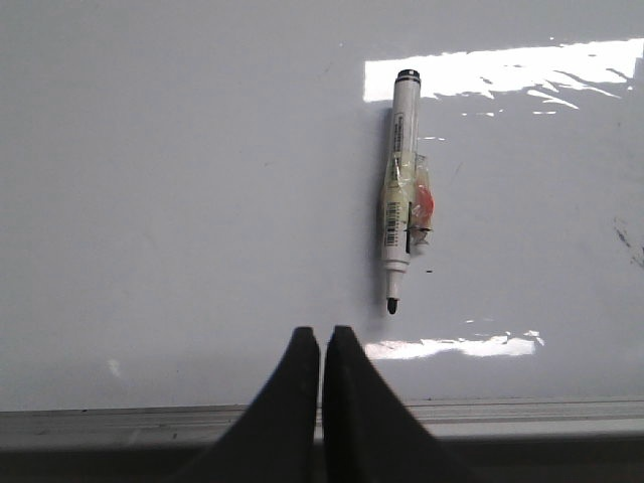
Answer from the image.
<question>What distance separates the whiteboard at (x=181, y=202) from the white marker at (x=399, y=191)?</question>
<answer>Taking depth into account, the whiteboard at (x=181, y=202) and the white marker at (x=399, y=191) are 12cm apart.</answer>
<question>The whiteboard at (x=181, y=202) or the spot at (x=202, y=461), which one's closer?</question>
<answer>Between the spot at (x=202, y=461) and the whiteboard at (x=181, y=202), the lens is nearest to the spot at (x=202, y=461).</answer>
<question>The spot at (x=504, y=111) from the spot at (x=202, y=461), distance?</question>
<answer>distance from the spot at (x=504, y=111) to the spot at (x=202, y=461) is roughly 29cm</answer>
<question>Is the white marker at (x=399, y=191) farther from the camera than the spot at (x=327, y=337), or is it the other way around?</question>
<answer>Comparing the white marker at (x=399, y=191) with the spot at (x=327, y=337), the object at greater depth is the white marker at (x=399, y=191).</answer>
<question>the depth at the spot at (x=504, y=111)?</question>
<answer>The spot at (x=504, y=111) sits 30cm from the camera.</answer>
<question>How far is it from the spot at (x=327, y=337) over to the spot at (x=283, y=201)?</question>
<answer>The segment joining the spot at (x=327, y=337) and the spot at (x=283, y=201) has a length of 18cm.</answer>
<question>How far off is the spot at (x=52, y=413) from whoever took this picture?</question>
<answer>Along the camera's viewing axis, the spot at (x=52, y=413) is 25cm out.</answer>
